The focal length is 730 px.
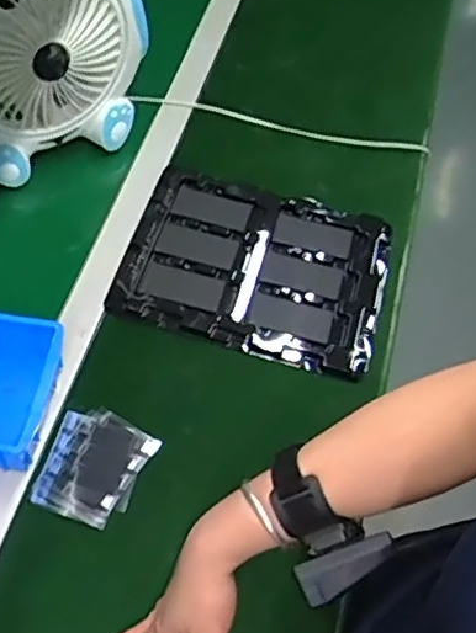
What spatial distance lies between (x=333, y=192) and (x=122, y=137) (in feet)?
1.142

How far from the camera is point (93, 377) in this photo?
730mm

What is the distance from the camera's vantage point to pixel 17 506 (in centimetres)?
65.0

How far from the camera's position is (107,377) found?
0.735m

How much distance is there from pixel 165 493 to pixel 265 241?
0.333 metres

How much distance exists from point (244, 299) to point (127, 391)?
0.174 metres

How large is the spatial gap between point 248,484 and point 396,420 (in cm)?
11.6

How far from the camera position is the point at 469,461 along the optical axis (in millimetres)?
456

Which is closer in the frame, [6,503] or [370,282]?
[6,503]

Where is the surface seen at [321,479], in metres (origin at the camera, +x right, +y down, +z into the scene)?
(0.054, 0.107, 0.480)

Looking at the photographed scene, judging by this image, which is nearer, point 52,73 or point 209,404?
point 209,404

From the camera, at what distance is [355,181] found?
1.093m

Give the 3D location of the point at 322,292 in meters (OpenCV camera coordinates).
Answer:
(0.095, -0.027, 0.831)

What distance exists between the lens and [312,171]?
108.6cm

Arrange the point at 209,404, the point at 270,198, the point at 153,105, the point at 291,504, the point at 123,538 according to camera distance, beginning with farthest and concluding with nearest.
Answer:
the point at 153,105
the point at 270,198
the point at 209,404
the point at 123,538
the point at 291,504

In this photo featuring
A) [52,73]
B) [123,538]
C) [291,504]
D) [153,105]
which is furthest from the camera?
[153,105]

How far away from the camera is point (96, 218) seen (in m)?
1.030

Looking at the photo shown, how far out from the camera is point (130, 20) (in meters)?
0.872

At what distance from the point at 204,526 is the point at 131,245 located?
41.0cm

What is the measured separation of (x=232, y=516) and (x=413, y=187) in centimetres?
70.8

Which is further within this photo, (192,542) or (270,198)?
(270,198)

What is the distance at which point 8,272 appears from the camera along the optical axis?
40.02 inches

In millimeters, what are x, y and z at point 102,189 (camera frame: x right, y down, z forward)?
(-185, -175, 995)
